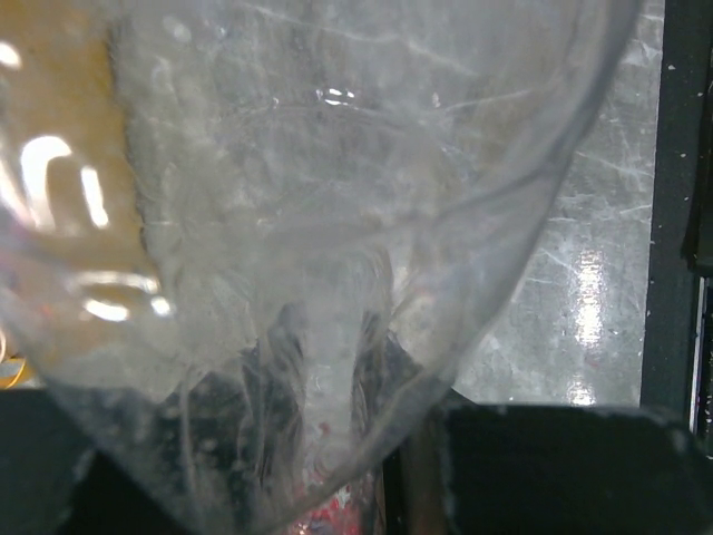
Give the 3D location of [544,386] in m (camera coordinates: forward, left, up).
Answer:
(0.301, -0.131, -0.080)

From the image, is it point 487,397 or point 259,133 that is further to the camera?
point 259,133

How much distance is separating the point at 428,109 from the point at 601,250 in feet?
0.482

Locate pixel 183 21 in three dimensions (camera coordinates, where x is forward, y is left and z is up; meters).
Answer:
(0.339, 0.135, 0.195)

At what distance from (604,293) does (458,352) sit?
0.103 meters

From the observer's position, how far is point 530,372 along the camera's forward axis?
0.302m

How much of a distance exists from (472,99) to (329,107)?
0.101 metres

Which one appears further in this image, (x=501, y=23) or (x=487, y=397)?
(x=487, y=397)

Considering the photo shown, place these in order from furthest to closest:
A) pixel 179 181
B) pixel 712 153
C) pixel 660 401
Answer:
pixel 179 181
pixel 660 401
pixel 712 153

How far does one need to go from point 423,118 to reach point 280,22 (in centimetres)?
13.0

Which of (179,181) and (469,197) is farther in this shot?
(179,181)

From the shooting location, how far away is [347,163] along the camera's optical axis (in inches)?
12.54

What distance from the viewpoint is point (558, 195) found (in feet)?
0.927

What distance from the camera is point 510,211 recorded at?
0.955ft

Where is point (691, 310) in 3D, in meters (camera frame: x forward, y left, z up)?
(0.272, -0.212, -0.025)

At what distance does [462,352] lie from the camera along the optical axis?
310mm

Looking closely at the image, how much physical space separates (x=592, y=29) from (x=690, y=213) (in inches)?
5.05

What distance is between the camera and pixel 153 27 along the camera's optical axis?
34.5 centimetres

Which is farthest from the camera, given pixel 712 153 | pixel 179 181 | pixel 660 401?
pixel 179 181

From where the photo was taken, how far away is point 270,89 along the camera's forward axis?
327 millimetres

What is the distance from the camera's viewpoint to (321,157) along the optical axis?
323 millimetres

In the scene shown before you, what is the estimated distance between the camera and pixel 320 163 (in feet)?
1.062

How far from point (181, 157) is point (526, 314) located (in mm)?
289
